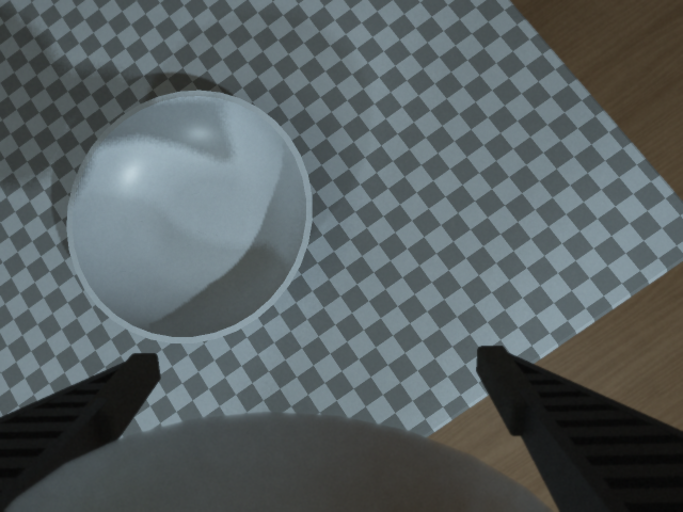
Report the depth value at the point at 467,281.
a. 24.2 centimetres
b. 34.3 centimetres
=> a
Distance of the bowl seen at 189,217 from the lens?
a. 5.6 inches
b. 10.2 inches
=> b
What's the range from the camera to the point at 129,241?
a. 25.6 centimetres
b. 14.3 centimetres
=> a
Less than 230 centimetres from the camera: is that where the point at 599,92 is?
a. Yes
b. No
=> a
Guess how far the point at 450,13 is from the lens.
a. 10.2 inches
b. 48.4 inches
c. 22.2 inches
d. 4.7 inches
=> a
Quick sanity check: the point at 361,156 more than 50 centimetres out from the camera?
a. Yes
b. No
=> b
